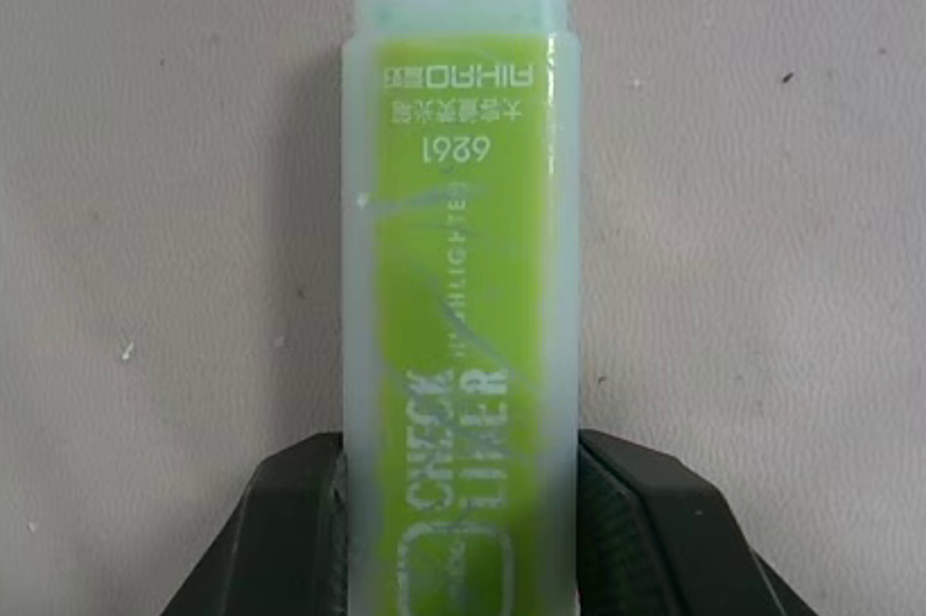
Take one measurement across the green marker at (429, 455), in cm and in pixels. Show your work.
Real size ≈ 2.4 cm
Opposite edges: (347, 455), (573, 456)
Apparent size = √((573 - 347)² + (456 - 455)²) = 226 px
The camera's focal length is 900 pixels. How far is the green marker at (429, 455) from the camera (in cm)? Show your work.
Distance = focal length × real size / apparent size = 900 × 2.4 / 226 = 9.6 cm
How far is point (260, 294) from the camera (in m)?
0.100
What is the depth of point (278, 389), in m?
0.098
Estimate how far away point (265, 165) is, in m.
0.100
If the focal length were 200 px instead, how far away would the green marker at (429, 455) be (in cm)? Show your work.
Distance = focal length × real size / apparent size = 200 × 2.4 / 226 = 2.1 cm
